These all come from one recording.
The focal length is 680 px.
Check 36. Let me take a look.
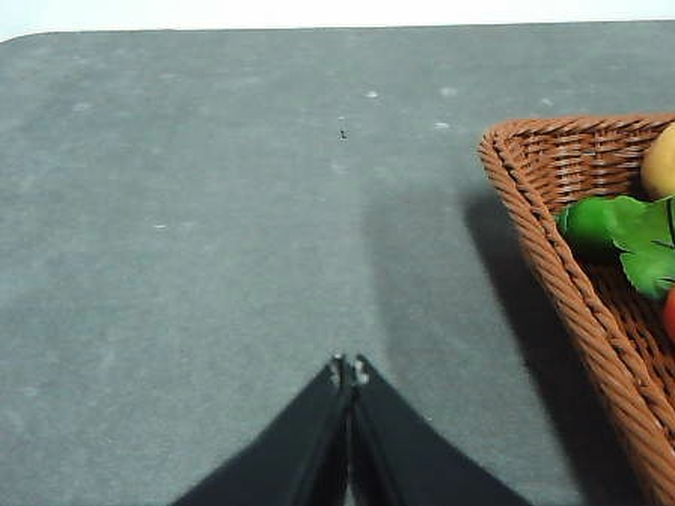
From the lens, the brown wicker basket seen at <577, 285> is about 24.8 centimeters away.
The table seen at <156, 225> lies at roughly 40.7 centimeters from the camera.
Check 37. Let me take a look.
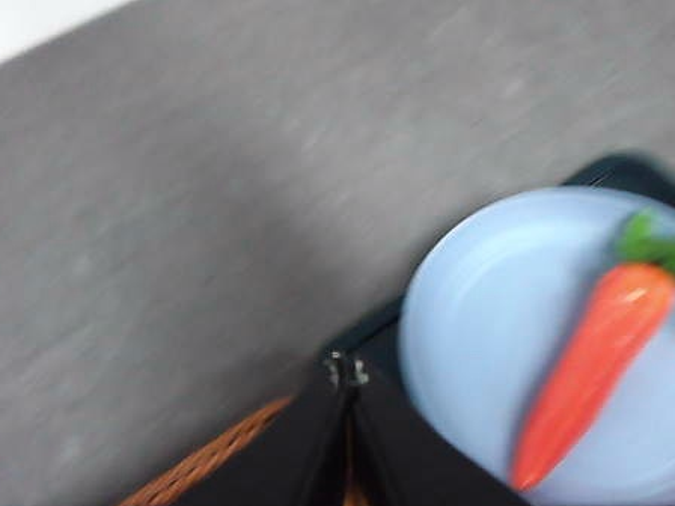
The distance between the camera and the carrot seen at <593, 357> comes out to 36.2 centimeters.
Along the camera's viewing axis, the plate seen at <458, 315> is 41.3 centimeters out.
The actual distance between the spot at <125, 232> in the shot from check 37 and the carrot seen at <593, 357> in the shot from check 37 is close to 31.8 centimeters.
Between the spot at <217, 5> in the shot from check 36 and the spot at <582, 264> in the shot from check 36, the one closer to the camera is the spot at <582, 264> in the shot from check 36.
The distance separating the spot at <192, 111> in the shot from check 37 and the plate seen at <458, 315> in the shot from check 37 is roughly 26.9 centimeters.
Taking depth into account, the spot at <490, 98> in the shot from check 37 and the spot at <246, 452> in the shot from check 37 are 45.3 centimeters apart.
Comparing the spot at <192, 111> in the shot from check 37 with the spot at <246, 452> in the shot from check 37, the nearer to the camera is the spot at <246, 452> in the shot from check 37.
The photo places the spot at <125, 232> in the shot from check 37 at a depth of 48.6 centimeters.
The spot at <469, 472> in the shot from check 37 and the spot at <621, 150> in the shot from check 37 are 43.3 centimeters apart.
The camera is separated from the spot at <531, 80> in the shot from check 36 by 60.4 centimeters.
